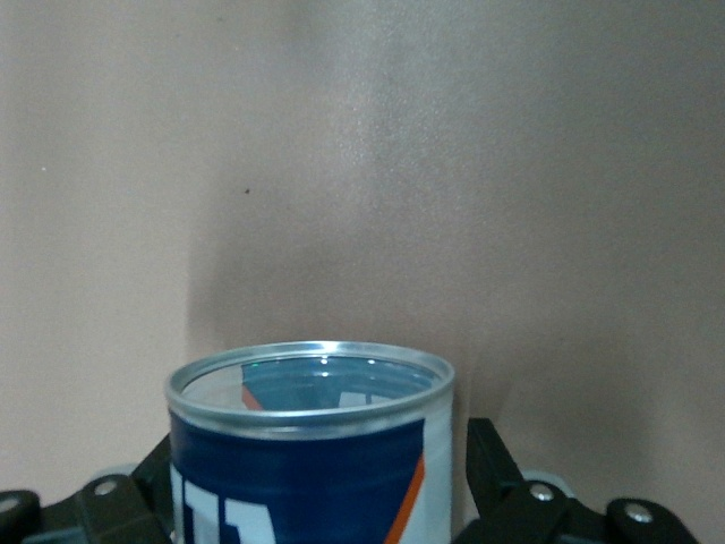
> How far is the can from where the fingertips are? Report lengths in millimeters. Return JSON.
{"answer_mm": 84}
